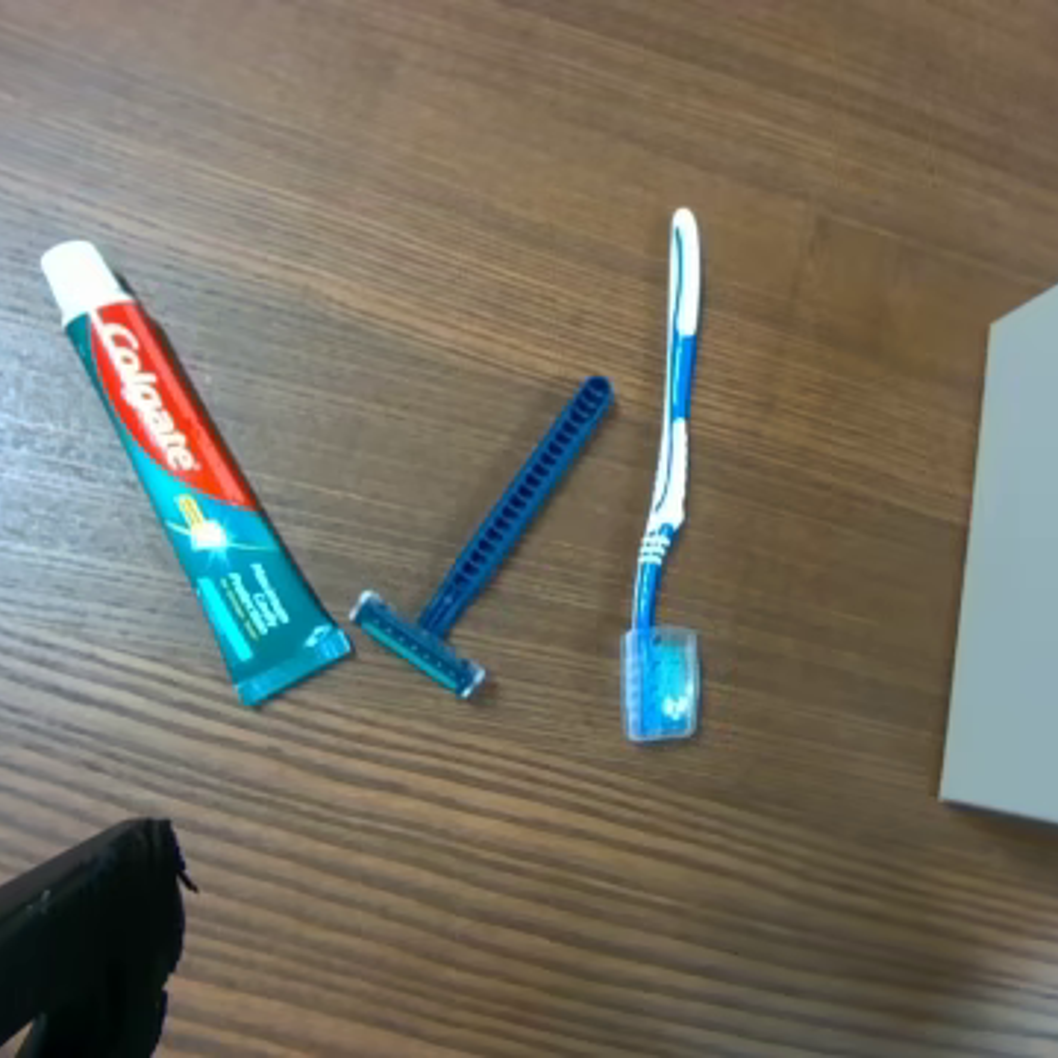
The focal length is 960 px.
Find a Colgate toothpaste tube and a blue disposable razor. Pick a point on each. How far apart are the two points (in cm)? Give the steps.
Colgate toothpaste tube: at (280, 636), depth ≈ 28.4 cm
Blue disposable razor: at (418, 642), depth ≈ 29.3 cm
Gap in the image plane ≈ 3.9 cm
Depth gap = 29.3 - 28.4 = 0.9 cm
Distance = √(gap in the image plane² + depth gap²) = √(3.9² + 0.9²) = 4.0 cm
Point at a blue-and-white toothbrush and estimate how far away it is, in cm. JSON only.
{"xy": [659, 648], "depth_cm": 31.4}
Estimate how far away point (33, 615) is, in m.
0.275
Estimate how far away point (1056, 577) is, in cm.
29.8
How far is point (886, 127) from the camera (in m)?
0.380
